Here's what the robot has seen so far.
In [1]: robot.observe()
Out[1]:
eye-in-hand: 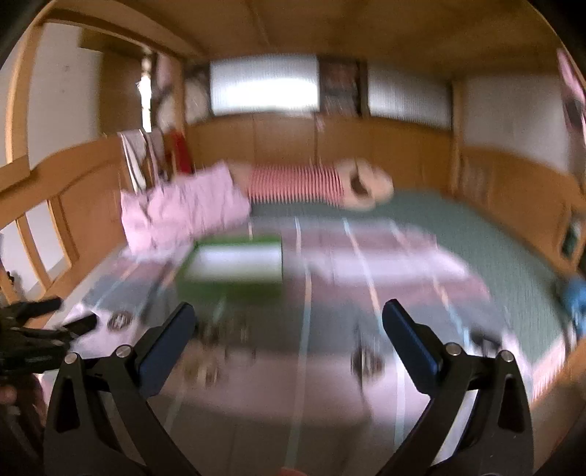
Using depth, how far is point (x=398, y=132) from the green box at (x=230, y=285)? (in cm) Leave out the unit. 142.0
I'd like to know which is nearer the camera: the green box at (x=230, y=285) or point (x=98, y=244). green box at (x=230, y=285)
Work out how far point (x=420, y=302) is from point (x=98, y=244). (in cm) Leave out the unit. 104.7
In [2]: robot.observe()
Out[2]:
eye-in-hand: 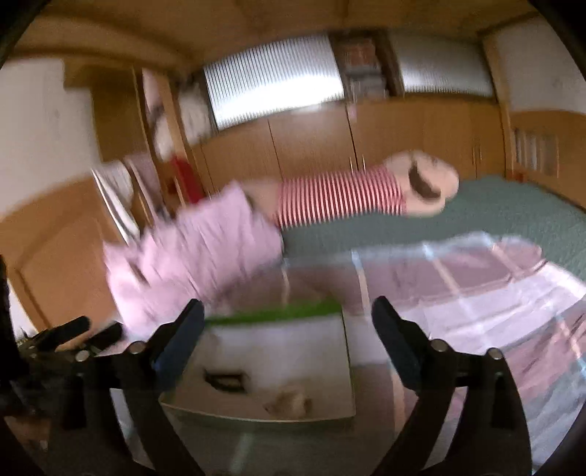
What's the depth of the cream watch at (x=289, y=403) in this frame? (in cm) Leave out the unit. 25.5
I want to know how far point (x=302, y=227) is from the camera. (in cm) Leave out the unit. 88.8
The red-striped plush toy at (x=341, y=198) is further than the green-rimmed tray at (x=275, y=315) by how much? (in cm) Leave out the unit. 50.1
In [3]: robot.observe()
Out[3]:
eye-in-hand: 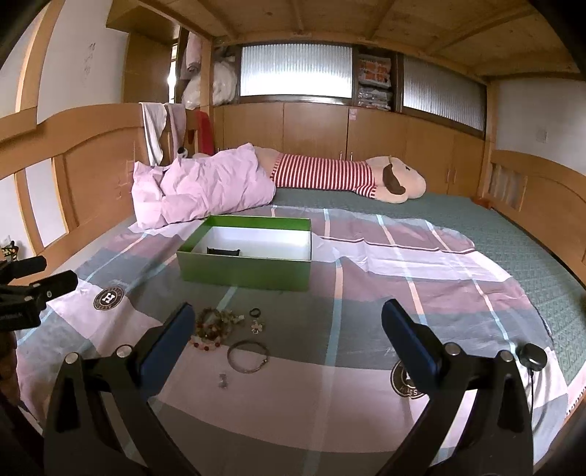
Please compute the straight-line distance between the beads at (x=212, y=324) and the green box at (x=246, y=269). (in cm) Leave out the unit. 12.2
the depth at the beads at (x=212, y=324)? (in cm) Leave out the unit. 34.7
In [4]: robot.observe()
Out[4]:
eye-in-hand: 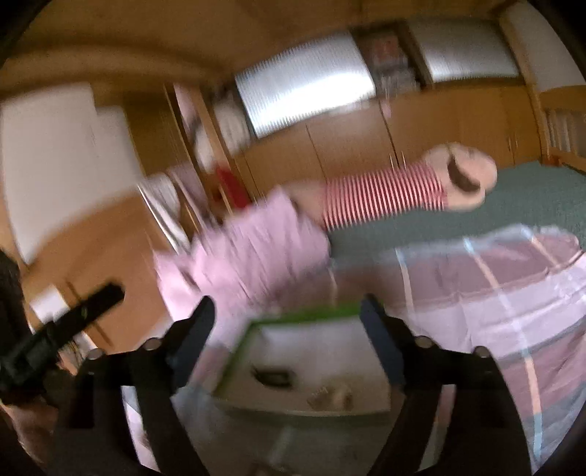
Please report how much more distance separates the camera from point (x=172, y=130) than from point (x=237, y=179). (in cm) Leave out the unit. 102.1
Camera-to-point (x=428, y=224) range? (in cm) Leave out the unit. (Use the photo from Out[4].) 64.5
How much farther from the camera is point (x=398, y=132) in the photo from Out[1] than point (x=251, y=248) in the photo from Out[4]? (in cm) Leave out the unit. 61.2
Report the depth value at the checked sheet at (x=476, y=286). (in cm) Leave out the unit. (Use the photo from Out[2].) 34.9
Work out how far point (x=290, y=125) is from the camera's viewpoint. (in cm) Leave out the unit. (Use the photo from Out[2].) 100.0
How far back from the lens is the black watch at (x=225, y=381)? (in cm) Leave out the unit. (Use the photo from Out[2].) 31.0
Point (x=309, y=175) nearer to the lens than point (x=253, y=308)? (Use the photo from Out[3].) no
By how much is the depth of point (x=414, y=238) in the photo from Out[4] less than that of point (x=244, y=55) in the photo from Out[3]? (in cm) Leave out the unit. 47.3
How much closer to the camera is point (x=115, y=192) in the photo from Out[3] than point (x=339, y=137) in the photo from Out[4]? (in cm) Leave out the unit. 40.1
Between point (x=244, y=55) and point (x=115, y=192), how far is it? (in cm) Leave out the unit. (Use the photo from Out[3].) 117.2
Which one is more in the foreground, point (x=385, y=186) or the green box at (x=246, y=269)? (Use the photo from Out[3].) green box at (x=246, y=269)
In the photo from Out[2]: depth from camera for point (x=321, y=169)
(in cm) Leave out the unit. 107.2
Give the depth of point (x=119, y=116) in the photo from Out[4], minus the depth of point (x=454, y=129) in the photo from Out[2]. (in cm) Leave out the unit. 66.7
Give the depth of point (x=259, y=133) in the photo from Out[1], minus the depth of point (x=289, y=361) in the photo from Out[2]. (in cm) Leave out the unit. 95.1
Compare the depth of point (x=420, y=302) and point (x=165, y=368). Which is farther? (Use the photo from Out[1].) point (x=420, y=302)
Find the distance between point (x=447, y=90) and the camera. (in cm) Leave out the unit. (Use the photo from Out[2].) 82.1
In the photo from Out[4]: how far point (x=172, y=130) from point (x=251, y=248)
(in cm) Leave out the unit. 242.6
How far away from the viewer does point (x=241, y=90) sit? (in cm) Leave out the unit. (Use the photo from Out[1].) 122.5
